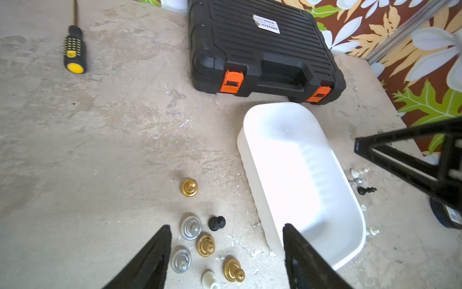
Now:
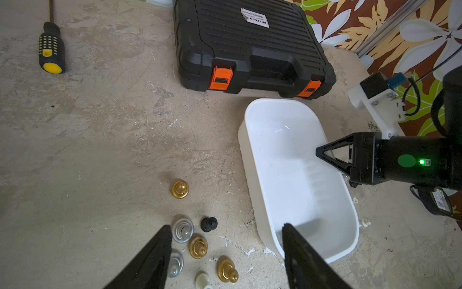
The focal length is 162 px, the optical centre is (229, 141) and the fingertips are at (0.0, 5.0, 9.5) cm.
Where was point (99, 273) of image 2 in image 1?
[111, 264]
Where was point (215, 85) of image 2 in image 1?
[226, 88]
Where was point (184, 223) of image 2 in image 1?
[193, 221]
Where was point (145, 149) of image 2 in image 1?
[157, 147]
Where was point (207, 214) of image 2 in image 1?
[215, 214]
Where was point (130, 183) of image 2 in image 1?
[142, 179]
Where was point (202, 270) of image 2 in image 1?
[209, 268]
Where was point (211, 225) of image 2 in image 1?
[220, 224]
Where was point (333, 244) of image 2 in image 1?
[338, 248]
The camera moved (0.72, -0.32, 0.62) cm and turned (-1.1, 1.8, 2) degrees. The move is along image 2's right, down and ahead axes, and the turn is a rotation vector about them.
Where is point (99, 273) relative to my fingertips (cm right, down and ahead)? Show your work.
In image 1: (111, 264)
Lens distortion: small
With the camera's turn undone = (111, 264) rotated by (1.1, -1.8, -2) degrees = (109, 266)
Shift in x = 109 - 99 = 10 px
Pixels from centre = 109 - 229 = -120 px
Depth = (focal length * move right - pixels from centre * move ahead) / shift = (162 * 0.72 - (-120) * 0.62) / 10 = (116.64 - (-74.4)) / 10 = 191.04 / 10 = 19.1 cm
Right of the camera: about -15.4 cm
Down from the camera: about 14.6 cm
Offset = (right, down, depth) - fingertips = (-15.4, 14.6, 19.1) - (0.0, 5.0, 9.5) = (-15.4, 9.6, 9.6) cm
Between the fingers? no
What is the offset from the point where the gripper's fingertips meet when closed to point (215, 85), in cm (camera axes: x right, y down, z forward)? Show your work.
In image 1: (226, 88)
Lens distortion: small
With the camera's turn undone = (226, 88) rotated by (1.1, -1.8, -2) degrees = (219, 85)
Shift in x = 219 - 215 = 4 px, too small to triangulate
Depth by eye: about 31.3 cm
Right of the camera: about -2.6 cm
Down from the camera: about -10.1 cm
Offset = (right, down, depth) - fingertips = (-2.6, -10.1, 31.3) - (0.0, 5.0, 9.5) = (-2.6, -15.1, 21.8) cm
Between the fingers? no
